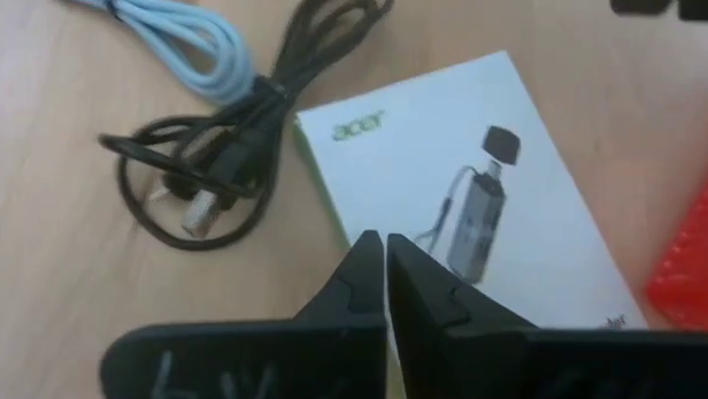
### From where this photo was taken, how far away is the surface at (5, 114)?
Looks like 13.3 cm.

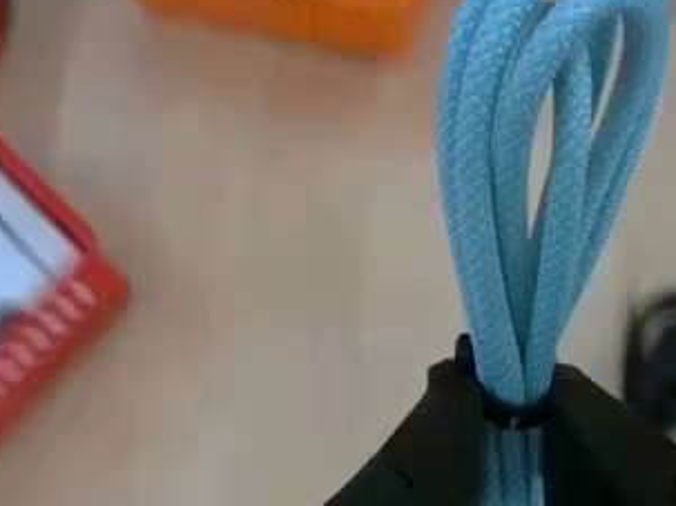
### From where this photo was taken, how far away is the surface at (170, 397)?
Looks like 27.3 cm.

